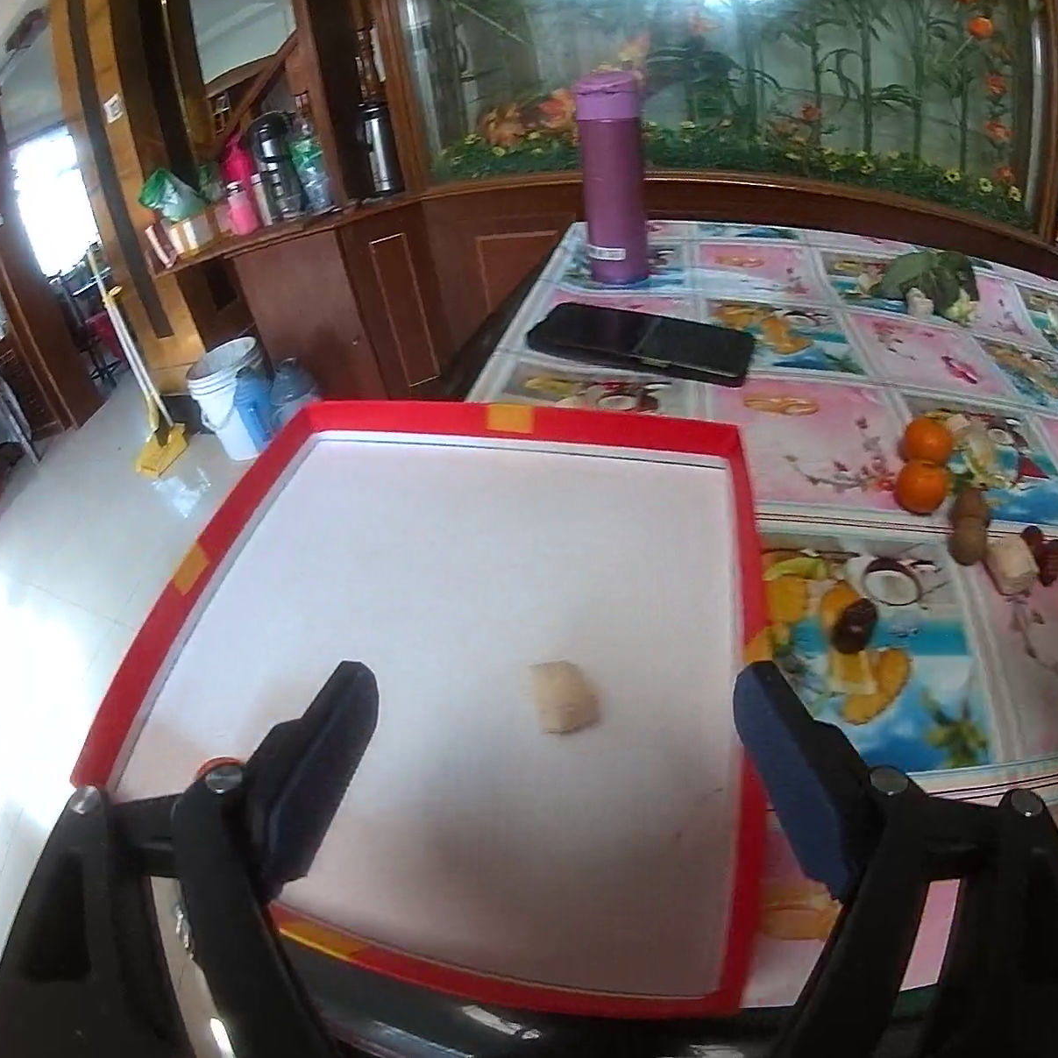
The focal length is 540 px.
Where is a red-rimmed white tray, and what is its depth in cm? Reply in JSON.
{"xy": [506, 862], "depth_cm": 15.5}
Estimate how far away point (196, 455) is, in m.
1.807
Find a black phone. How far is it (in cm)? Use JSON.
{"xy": [598, 336], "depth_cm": 39.3}
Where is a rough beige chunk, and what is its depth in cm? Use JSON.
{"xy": [564, 699], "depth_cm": 18.2}
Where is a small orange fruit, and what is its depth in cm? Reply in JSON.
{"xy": [919, 490], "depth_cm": 24.2}
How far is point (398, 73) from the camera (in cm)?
99.2
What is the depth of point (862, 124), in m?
0.925
